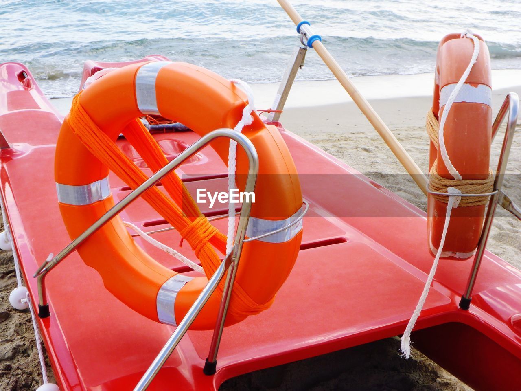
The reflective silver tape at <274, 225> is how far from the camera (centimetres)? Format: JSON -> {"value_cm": 193}
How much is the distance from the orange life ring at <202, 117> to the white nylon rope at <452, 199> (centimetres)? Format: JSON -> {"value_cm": 77}
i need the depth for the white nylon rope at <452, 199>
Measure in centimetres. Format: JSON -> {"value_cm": 218}
